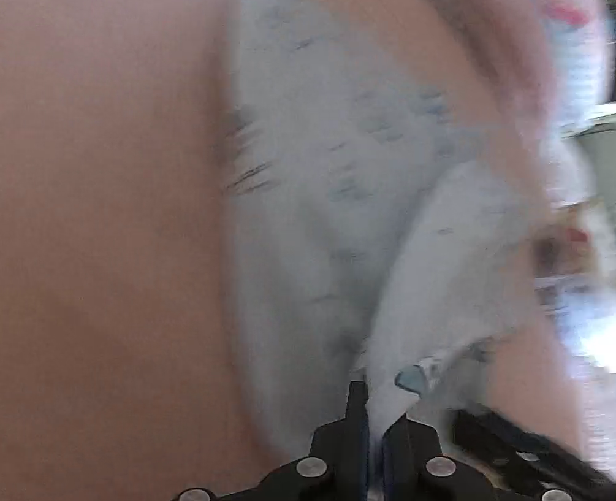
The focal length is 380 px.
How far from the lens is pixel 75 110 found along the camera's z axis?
0.426 feet

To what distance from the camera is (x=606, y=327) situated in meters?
0.46

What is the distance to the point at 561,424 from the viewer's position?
400mm

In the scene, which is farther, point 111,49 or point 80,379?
point 111,49

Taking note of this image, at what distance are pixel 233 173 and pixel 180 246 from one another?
42mm

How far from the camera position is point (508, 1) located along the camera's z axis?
0.58m

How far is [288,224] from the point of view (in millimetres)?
163

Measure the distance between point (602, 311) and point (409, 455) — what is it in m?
0.57

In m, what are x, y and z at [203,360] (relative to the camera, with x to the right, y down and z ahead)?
(-0.040, 0.040, 0.135)

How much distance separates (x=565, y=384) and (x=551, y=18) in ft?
2.49

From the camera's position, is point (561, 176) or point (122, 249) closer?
point (122, 249)

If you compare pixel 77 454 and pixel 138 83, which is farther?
pixel 138 83

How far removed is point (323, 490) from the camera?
69mm

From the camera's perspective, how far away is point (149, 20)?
0.17m

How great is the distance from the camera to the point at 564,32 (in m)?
0.60

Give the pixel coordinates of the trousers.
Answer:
(316,194)

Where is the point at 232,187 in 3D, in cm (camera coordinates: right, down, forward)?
(-3.3, -2.8, 16.3)

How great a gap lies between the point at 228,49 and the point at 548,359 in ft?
1.65
